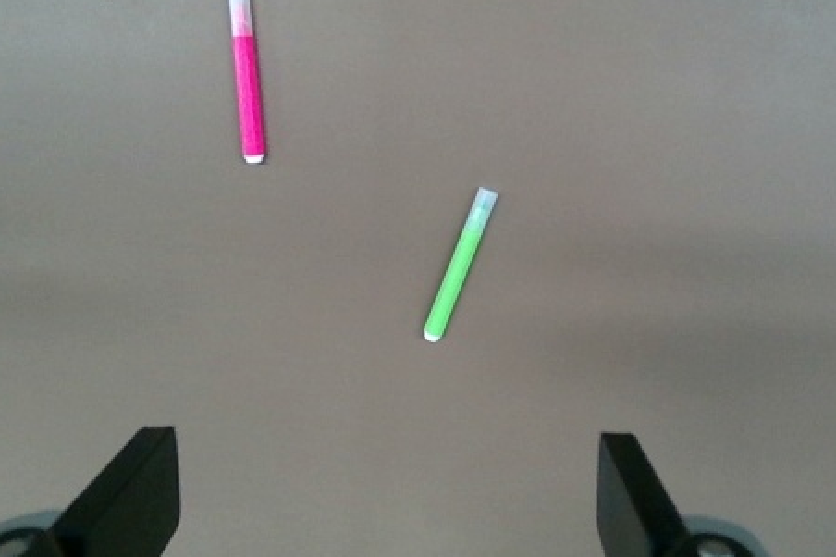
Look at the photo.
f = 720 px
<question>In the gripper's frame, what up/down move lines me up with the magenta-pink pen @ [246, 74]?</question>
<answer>10.3cm up</answer>
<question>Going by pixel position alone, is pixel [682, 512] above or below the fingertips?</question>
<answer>below</answer>
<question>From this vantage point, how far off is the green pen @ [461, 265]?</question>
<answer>around 57.9cm</answer>
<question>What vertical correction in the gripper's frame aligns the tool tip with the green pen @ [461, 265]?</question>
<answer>4.9cm down</answer>
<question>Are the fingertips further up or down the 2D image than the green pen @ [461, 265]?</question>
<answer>down</answer>
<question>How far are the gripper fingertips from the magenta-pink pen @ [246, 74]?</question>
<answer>around 43.9cm</answer>
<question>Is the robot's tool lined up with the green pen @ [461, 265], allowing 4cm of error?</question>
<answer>no</answer>
